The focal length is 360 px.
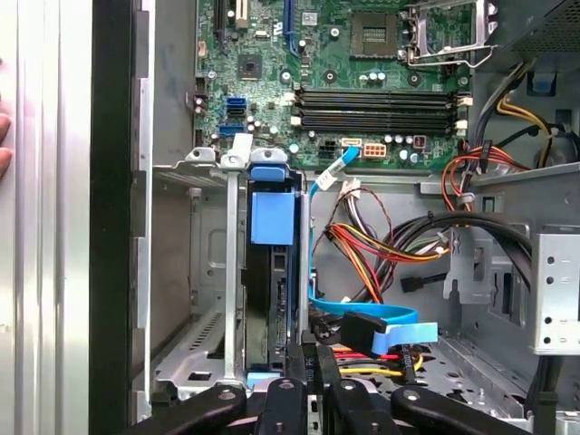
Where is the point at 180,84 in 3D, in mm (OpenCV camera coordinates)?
(-88, -111, 289)

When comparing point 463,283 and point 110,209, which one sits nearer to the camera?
point 110,209

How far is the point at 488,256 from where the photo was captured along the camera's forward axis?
0.279m

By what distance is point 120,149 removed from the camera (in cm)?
16.6

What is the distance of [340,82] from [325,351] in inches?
9.93

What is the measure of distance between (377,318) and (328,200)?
0.204 meters

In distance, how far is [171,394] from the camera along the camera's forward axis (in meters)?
0.178

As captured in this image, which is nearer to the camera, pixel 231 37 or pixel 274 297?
pixel 274 297

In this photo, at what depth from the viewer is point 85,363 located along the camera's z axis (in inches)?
13.65

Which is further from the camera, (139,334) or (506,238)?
(506,238)

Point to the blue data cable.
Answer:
(380, 322)

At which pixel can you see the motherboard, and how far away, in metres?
[362, 82], 0.319 metres

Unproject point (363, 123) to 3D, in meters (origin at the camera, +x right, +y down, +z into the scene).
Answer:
(0.065, -0.086, 0.314)

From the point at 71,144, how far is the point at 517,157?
42.2 centimetres

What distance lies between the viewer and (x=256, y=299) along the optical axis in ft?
0.614

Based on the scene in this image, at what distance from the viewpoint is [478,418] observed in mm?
94

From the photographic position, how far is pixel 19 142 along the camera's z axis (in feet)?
1.120

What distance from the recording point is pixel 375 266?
287mm

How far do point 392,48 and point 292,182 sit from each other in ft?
0.675
